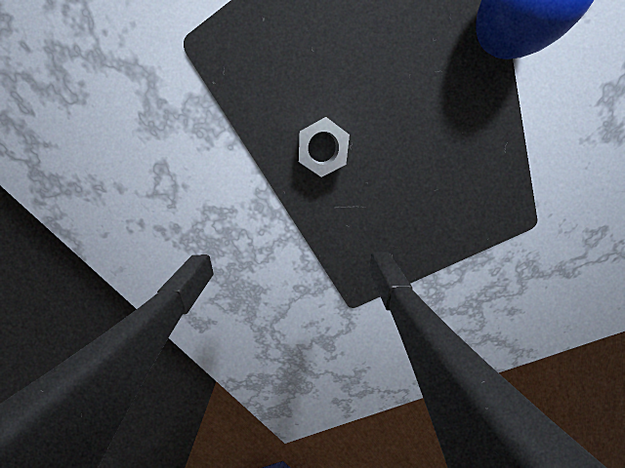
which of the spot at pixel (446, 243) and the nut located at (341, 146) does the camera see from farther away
the spot at pixel (446, 243)
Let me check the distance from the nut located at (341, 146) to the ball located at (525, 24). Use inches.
about 5 in
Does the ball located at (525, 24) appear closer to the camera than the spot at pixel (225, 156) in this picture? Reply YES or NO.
YES
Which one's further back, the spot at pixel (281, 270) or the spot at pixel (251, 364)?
the spot at pixel (251, 364)
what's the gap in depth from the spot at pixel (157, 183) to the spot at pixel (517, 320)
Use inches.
about 3 in
